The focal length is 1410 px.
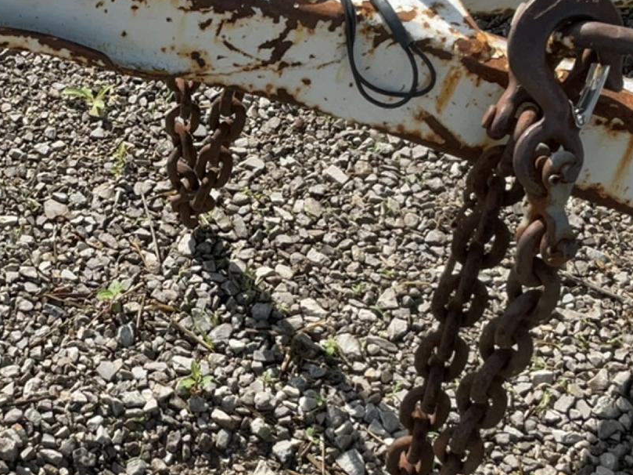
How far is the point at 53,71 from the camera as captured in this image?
370cm

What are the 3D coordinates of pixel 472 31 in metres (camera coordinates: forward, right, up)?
(2.09, 0.22, 0.30)

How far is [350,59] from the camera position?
2.08m

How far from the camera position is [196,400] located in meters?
3.07

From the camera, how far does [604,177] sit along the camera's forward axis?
217cm

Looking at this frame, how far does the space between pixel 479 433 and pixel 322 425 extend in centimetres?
80

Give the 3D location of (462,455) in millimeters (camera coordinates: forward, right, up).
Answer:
(2330, 231, -351)

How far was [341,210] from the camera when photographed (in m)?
3.49

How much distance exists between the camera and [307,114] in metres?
3.70

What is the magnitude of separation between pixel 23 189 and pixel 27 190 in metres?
0.01

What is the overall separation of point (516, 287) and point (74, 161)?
164cm

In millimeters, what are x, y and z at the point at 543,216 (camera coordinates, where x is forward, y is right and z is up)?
(2047, 316, 30)

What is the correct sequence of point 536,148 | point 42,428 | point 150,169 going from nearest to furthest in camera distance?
point 536,148 < point 42,428 < point 150,169

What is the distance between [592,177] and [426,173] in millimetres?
1437

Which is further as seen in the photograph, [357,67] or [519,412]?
[519,412]

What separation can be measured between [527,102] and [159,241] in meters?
1.49

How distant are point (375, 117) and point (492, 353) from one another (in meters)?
0.39

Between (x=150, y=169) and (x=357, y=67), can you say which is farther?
(x=150, y=169)

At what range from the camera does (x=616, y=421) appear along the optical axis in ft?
10.4

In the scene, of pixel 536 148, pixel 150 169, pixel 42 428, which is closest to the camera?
pixel 536 148

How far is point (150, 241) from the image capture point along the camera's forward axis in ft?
11.0

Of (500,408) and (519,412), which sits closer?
(500,408)

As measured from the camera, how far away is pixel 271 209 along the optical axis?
347 cm
